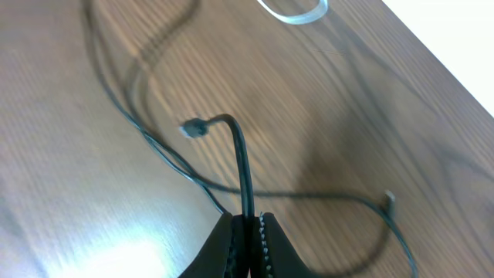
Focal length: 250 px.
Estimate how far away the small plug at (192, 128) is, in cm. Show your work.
True size: about 3.1 cm
Endpoints: (181, 130), (207, 126)
Size in the image = sqrt((207 - 181)^2 + (130 - 126)^2) = 26 px
Depth = focal length * true size / size in the image = 250 * 3.1 / 26 = 29.8 cm
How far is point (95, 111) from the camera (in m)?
0.294
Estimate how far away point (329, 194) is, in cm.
28.9
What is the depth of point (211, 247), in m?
0.067
